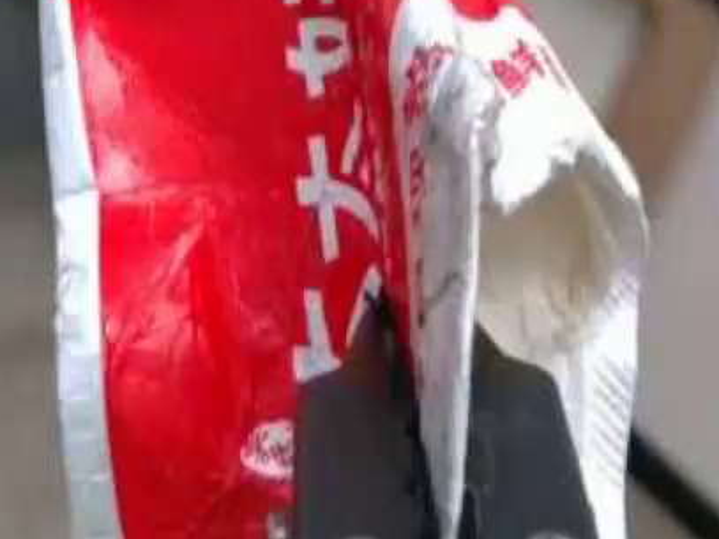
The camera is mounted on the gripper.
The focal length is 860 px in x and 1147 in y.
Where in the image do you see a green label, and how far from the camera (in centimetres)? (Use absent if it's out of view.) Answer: absent
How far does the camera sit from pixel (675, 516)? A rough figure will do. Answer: The camera is 113 cm from pixel (675, 516).
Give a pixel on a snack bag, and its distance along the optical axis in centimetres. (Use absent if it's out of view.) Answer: (218, 251), 15 cm
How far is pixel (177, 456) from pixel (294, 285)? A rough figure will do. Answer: Around 3 cm.
